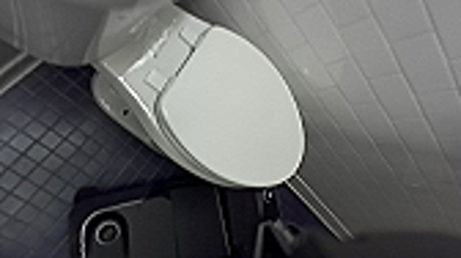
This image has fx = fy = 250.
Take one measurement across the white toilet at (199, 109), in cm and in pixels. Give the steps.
True span ≈ 34.9 cm
Opposite edges: (170, 155), (243, 42)
Apparent span = √((243 - 170)² + (155 - 42)²) = 135 px
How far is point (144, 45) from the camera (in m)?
0.554
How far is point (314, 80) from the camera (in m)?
0.713
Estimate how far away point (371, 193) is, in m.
1.011
